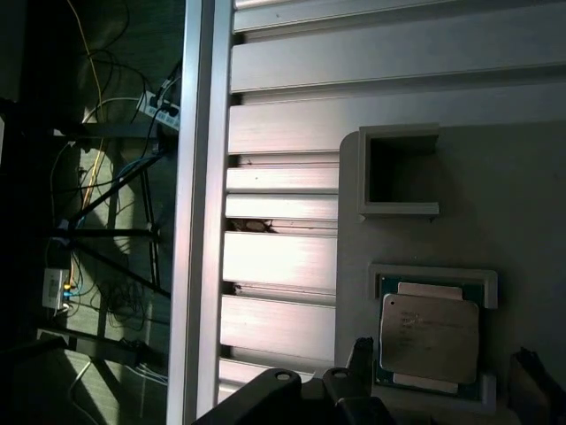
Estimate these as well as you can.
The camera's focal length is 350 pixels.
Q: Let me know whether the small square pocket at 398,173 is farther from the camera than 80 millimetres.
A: Yes
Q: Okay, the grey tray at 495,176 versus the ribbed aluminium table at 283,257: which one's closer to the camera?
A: Comparing how far the grey tray at 495,176 and the ribbed aluminium table at 283,257 are from the camera, the nearer is the grey tray.
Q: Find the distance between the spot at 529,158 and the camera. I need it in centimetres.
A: The distance between the lens and the spot at 529,158 is 18.3 centimetres.
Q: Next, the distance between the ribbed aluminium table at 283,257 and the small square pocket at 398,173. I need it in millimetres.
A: The distance of the ribbed aluminium table at 283,257 from the small square pocket at 398,173 is about 87 millimetres.
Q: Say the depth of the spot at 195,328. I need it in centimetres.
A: Measured from the camera, the spot at 195,328 is 24.3 centimetres away.
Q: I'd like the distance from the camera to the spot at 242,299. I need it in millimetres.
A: From the lens, the spot at 242,299 is about 232 millimetres away.
